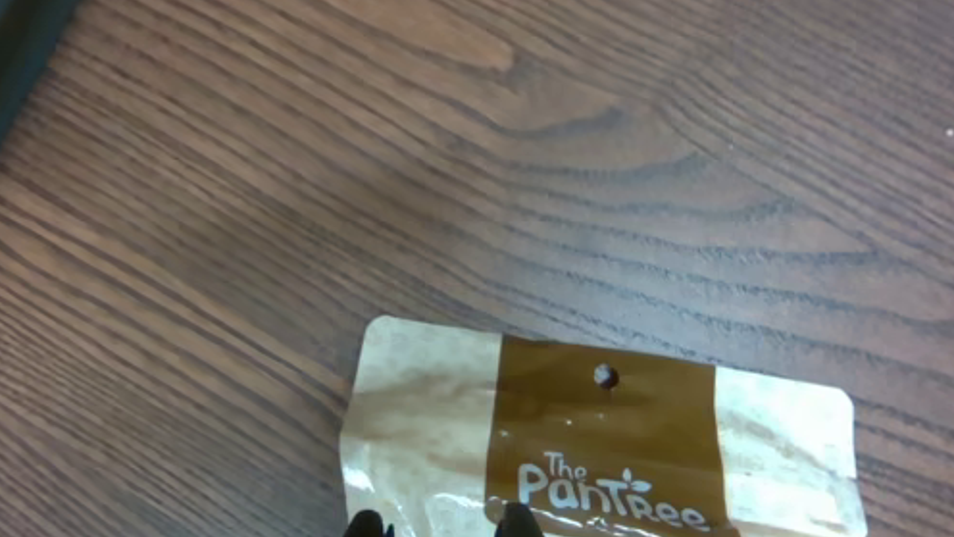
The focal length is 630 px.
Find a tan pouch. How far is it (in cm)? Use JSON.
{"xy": [676, 462], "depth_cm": 18.4}
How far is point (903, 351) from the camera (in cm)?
19.9
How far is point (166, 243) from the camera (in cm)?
21.3
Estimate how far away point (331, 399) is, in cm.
20.9
